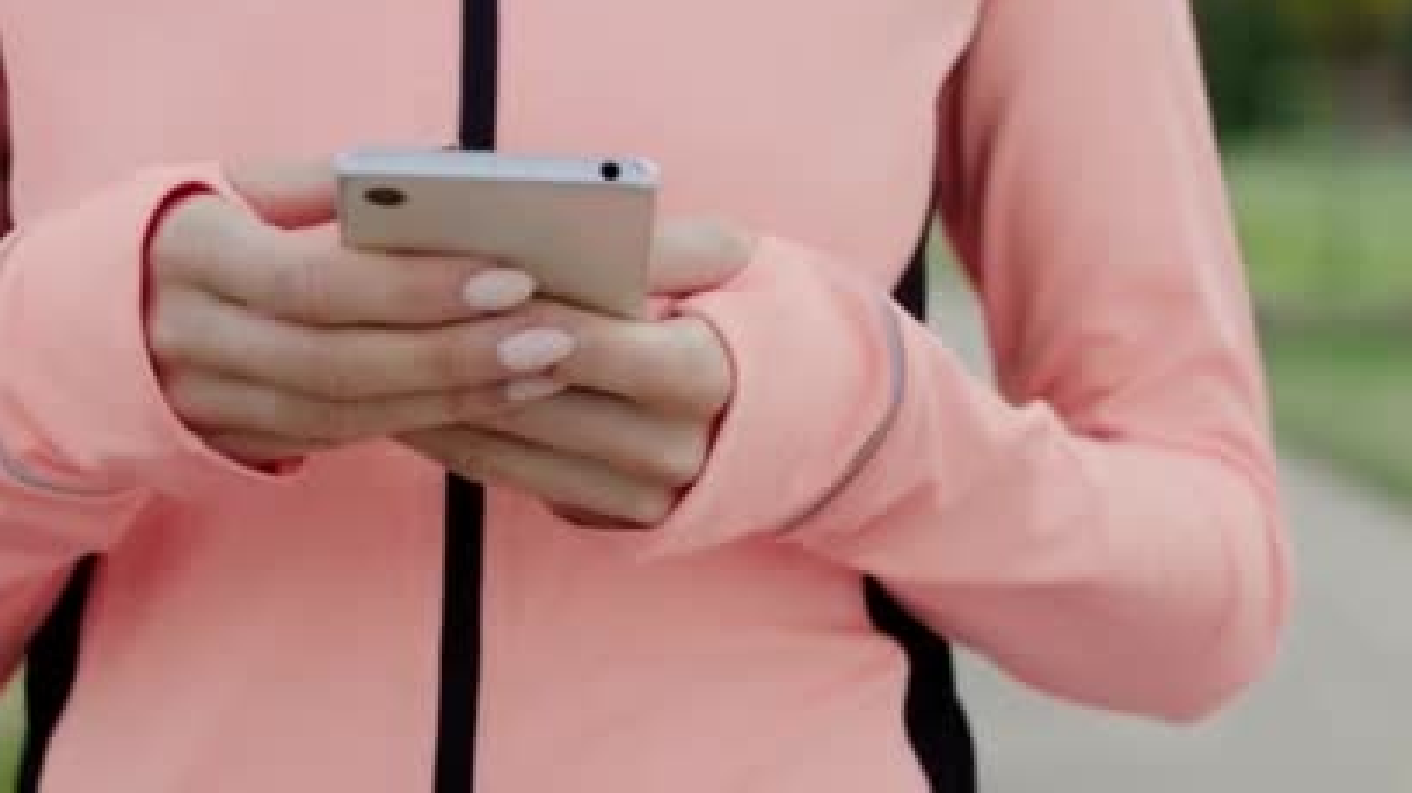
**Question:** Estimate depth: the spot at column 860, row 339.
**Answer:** 1033 mm

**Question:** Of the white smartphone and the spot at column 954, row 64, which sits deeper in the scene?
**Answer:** The spot at column 954, row 64

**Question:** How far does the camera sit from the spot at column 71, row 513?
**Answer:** 1039 mm

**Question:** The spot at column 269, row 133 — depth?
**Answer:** 1094 mm

